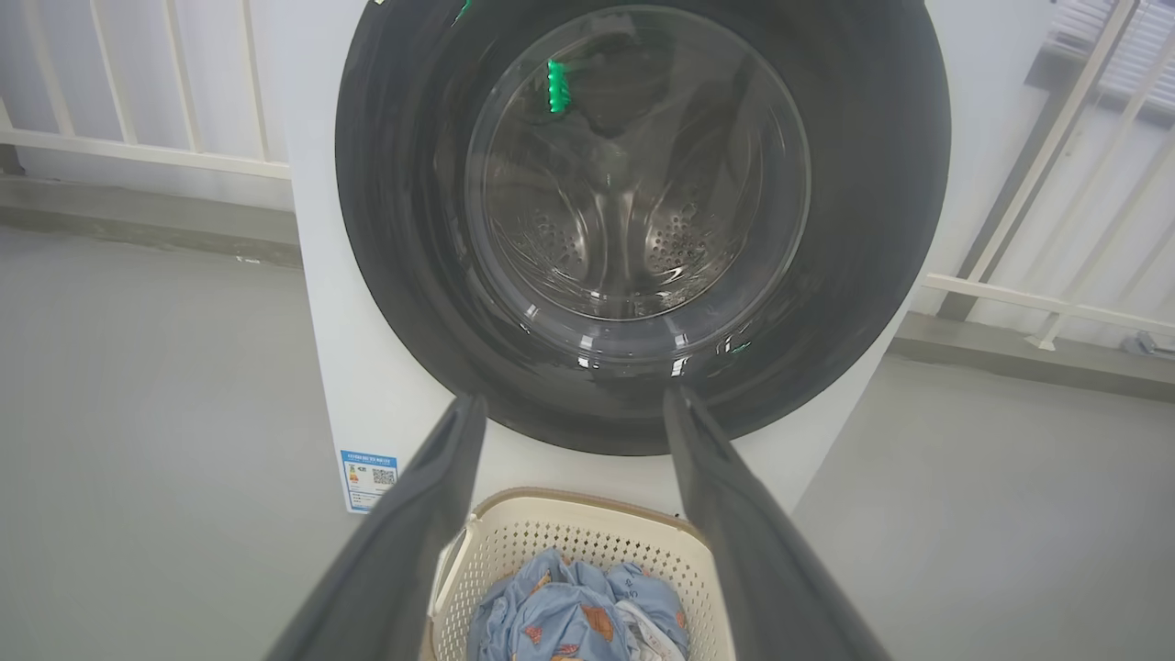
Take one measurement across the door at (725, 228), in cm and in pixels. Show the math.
Real size ≈ 46.4 cm
Endpoints: (346, 228), (934, 228)
Size in the image = 934 − 346 = 588 px
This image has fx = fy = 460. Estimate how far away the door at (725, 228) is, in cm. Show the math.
Depth = focal length × real size / size in the image = 460 × 46.4 / 588 = 36.3 cm
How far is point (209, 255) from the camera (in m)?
1.19
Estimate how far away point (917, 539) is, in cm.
71.7
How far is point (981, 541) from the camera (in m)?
0.73
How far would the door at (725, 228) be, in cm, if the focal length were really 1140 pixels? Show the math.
Depth = focal length × real size / size in the image = 1140 × 46.4 / 588 = 90.0 cm
